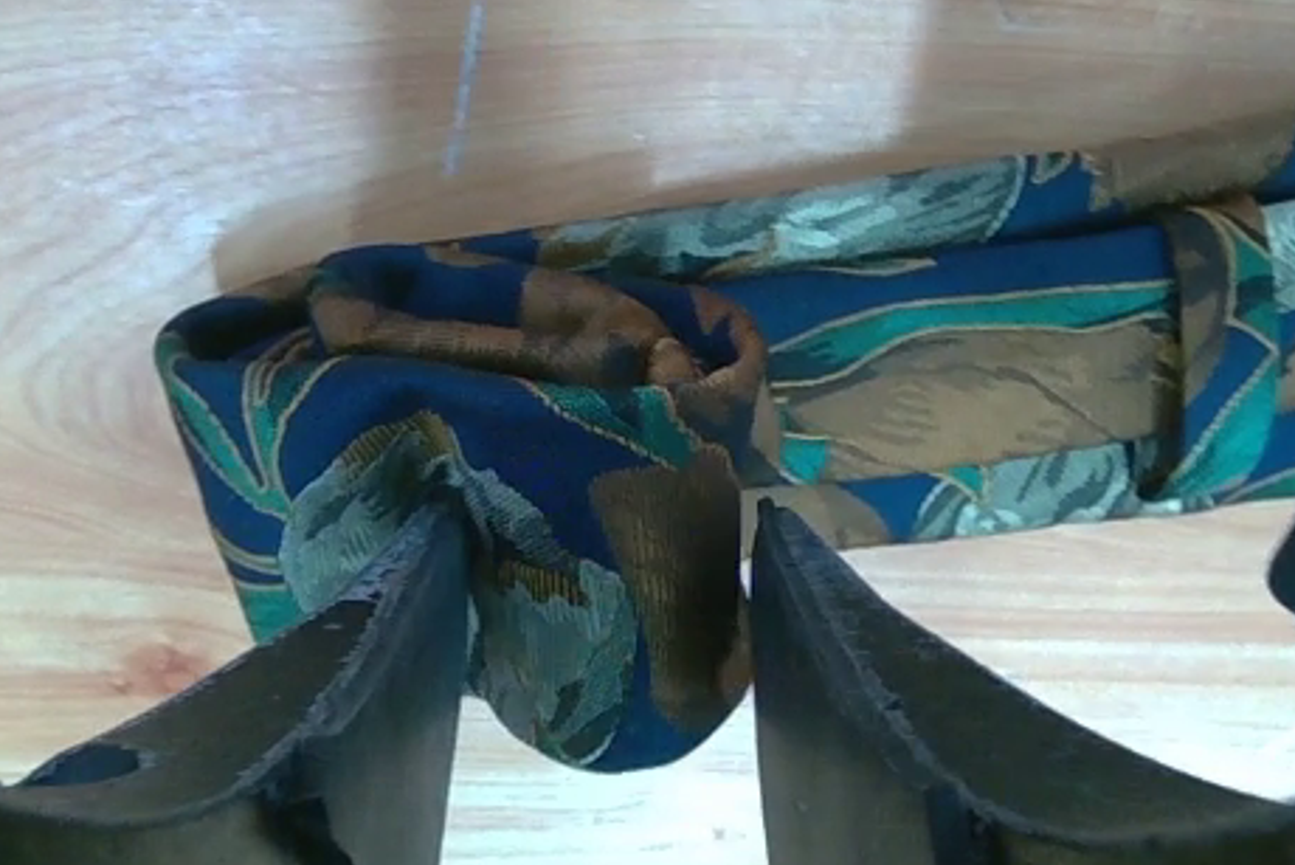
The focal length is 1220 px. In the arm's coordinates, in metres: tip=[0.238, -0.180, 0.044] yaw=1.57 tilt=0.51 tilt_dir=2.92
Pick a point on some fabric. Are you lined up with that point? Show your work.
Fabric: at (1059, 336)
Spot straight below the gripper: (610, 531)
Error right in the image ≈ 0.067 m
Error up in the image ≈ 0.015 m
Image right, in the arm's axes = (cos(yaw), sin(yaw)) = (cos(1.57), sin(1.57)) = (0.001, 1.000)
Image up, in the arm's axes = (-sin(yaw), cos(yaw)) = (-1.000, 0.001)
Move = error right × image right + error up × image up = 0.067 × (0.001, 1.000) + 0.015 × (-1.000, 0.001) = (-0.015, 0.067) m
Goal = tip + move = (0.238, -0.180) + (-0.015, 0.067) = (0.223, -0.113) m
Length of the move = √((-0.015)² + 0.067²) = 0.069 m
Lined up (within 0.02 m)? 0.069 ≥ 0.02, so no
